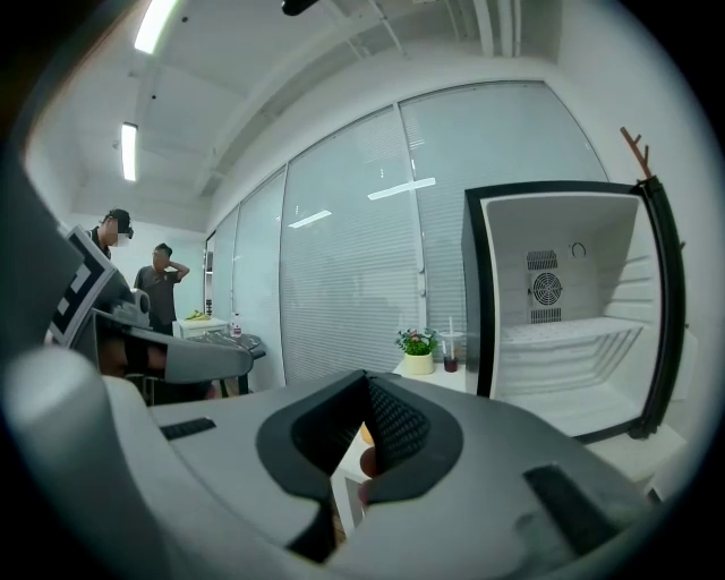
Between the surface at (x=220, y=306) and the surface at (x=458, y=236), the one that comes first in depth is the surface at (x=458, y=236).
In camera coordinates, the surface at (x=267, y=210) has a depth of 148cm.
From the surface at (x=267, y=210) to the surface at (x=220, y=306) it is 176cm.
The distance separating the surface at (x=458, y=236) and the surface at (x=393, y=155) is roughly 61cm.
